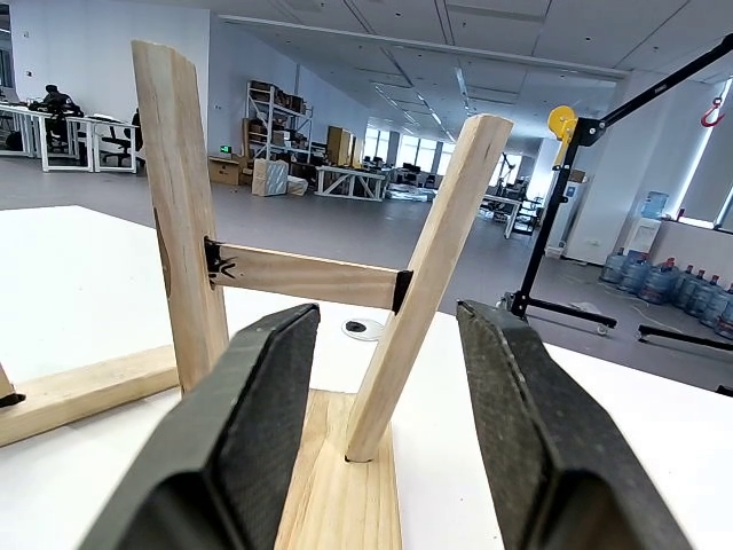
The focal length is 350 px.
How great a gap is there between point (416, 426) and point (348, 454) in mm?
94

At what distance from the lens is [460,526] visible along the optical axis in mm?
216

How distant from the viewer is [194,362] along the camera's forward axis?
19.0cm

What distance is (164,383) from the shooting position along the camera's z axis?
276 millimetres

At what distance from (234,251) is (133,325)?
0.242 meters

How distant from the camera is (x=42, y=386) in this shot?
23.8 cm

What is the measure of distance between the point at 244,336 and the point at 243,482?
0.093 ft

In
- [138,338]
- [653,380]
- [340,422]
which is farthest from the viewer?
[653,380]

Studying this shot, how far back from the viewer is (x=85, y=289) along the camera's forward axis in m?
0.409

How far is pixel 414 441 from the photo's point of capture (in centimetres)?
27.4

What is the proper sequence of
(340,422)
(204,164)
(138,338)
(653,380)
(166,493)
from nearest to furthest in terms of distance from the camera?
(166,493), (204,164), (340,422), (138,338), (653,380)

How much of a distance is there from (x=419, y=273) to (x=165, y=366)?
0.225 meters

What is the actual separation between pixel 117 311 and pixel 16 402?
17.1 centimetres

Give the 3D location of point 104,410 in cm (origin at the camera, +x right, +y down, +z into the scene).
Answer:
(-19.7, 8.5, 24.9)

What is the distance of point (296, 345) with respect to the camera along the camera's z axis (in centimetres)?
8.5

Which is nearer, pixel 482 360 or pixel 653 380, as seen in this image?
pixel 482 360

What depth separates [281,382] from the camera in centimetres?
7.5

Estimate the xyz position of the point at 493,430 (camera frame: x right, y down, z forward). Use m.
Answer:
(0.023, 0.029, 0.073)

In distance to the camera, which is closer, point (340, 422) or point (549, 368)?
point (549, 368)

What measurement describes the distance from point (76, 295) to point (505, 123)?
0.468m

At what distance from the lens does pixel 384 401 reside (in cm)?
20.6

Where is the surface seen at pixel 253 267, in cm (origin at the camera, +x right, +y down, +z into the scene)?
(-7.2, -1.4, 19.8)

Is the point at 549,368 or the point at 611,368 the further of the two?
the point at 611,368
